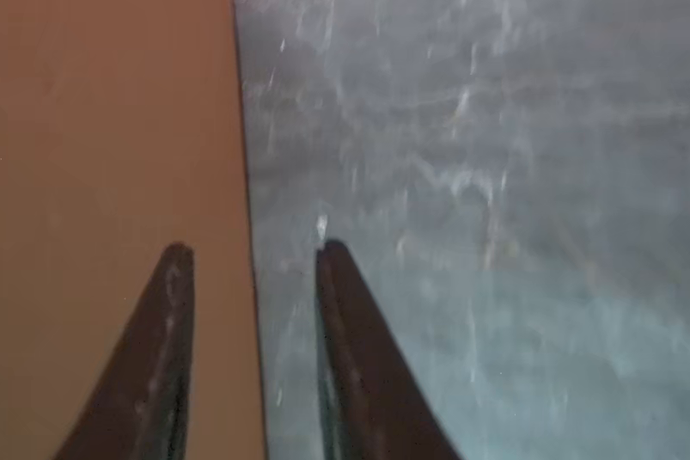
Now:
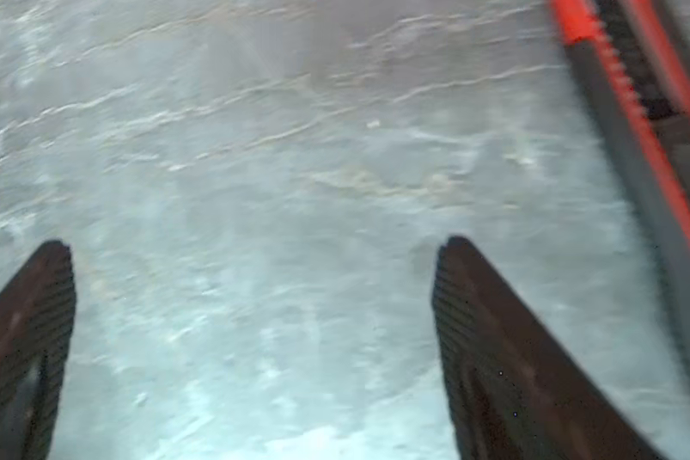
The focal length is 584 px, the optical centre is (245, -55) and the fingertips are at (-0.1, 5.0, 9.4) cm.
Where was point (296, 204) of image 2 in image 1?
out of view
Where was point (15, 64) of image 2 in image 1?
[488, 32]
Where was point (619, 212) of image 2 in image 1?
out of view
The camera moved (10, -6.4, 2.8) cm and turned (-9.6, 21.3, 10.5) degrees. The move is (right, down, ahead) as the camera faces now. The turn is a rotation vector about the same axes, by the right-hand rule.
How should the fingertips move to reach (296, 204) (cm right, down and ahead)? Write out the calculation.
Same point in image 1: out of view, so can't triangulate
Depth by eye ~ 19.7 cm
Right of the camera ~ 1.7 cm
Down from the camera ~ 8.2 cm
From the fingertips = (right, down, depth) - fingertips = (1.7, 8.2, 19.7) - (-0.1, 5.0, 9.4) = (1.8, 3.2, 10.3) cm
Is that point where the fingertips would close? no
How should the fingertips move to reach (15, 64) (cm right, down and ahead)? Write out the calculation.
Same point in image 1: (488, 32)
Lens distortion: small
Without the rotation = (488, 32) rotated by (9.6, -21.3, -10.5) degrees = (260, -93)
Disparity in x = 260 - 15 = 245 px
Pixels from centre = 260 - 245 = 15 px
Depth = (focal length * move right - pixels from centre * move ahead) / disparity = (584 * 10 - 15 * 2.8) / 245 = (5840 - 42) / 245 = 5798 / 245 = 23.7 cm
Right of the camera ~ -9.3 cm
Down from the camera ~ 4.5 cm
From the fingertips = (right, down, depth) - fingertips = (-9.3, 4.5, 23.7) - (-0.1, 5.0, 9.4) = (-9.2, -0.5, 14.3) cm
Is that point where the fingertips would close? no
